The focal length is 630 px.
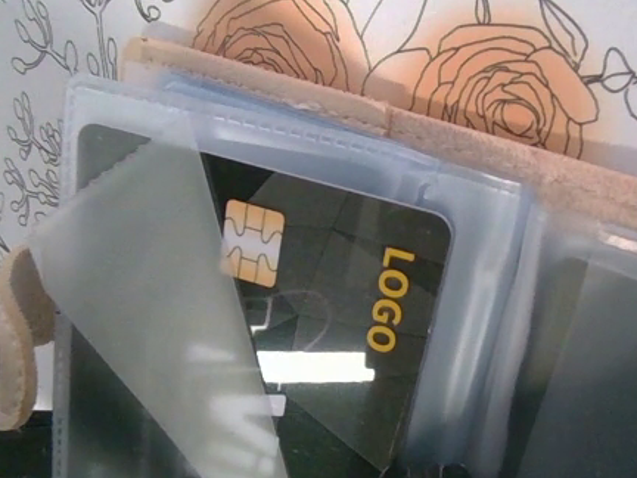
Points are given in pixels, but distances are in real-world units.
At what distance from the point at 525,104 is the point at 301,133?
29 millimetres

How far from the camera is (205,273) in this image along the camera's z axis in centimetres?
9.3

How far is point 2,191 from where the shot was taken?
0.166 meters

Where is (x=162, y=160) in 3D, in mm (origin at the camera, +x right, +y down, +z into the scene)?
(-21, -11, 91)

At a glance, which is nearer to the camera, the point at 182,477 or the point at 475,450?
the point at 475,450

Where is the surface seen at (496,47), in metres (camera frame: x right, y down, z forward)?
(0.023, -0.025, 0.081)

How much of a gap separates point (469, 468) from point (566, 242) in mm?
34

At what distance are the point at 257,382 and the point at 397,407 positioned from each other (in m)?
0.021

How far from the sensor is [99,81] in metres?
0.093

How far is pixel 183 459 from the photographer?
10.3 centimetres

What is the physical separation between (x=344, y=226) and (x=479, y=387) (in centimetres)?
2.7

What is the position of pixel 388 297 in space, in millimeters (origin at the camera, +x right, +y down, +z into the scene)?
(9, 8, 84)

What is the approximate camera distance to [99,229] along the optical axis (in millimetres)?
92

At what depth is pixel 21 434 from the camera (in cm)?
12.0

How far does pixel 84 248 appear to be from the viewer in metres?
0.092

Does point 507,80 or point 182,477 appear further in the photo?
point 182,477

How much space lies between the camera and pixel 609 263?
6.7 centimetres

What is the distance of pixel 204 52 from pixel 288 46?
1.9 centimetres

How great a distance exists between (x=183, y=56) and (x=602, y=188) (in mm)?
77

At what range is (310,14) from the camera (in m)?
0.100

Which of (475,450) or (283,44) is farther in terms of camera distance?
(283,44)
